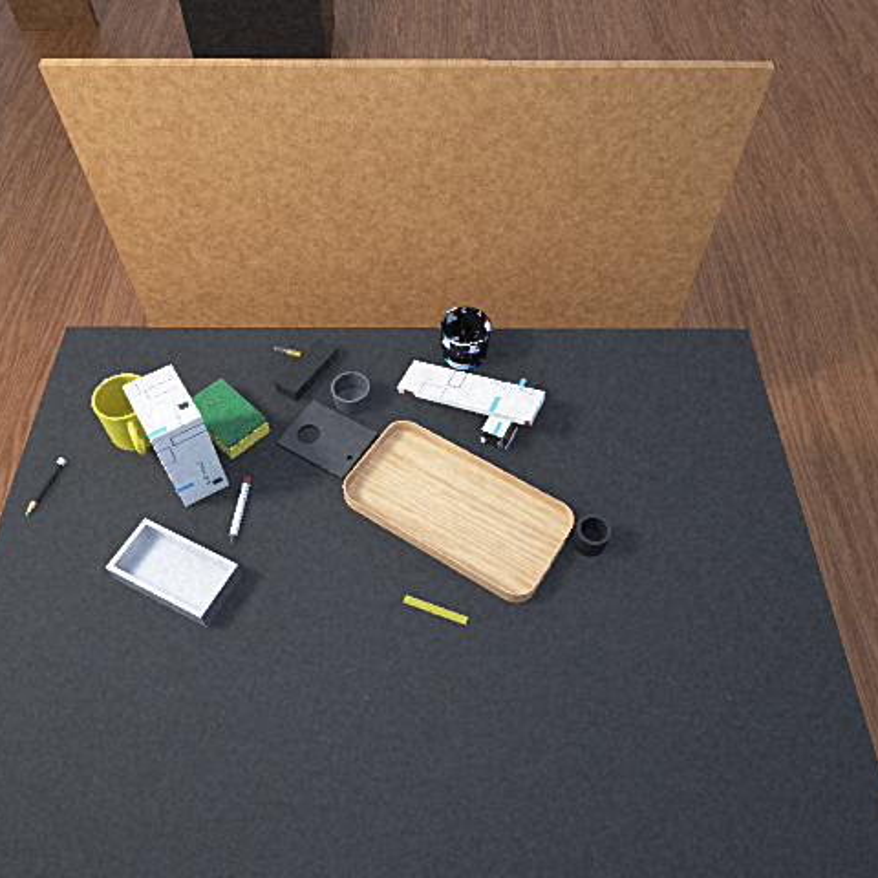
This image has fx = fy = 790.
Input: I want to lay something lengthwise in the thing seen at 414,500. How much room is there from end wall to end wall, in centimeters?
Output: 30 centimetres
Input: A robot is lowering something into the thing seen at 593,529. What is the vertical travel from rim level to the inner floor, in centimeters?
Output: 3 centimetres
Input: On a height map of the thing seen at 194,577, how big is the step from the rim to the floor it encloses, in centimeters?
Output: 3 centimetres
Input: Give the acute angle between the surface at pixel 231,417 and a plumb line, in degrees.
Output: 90°
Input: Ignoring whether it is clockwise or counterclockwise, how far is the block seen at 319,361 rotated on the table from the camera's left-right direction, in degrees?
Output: 57°
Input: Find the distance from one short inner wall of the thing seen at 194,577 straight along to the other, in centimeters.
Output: 14 centimetres
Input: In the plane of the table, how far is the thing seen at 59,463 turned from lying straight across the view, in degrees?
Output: 73°
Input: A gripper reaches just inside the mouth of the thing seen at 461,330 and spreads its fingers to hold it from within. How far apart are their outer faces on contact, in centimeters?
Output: 7 centimetres
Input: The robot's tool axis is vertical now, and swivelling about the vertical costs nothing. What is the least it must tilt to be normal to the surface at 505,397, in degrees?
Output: 12°
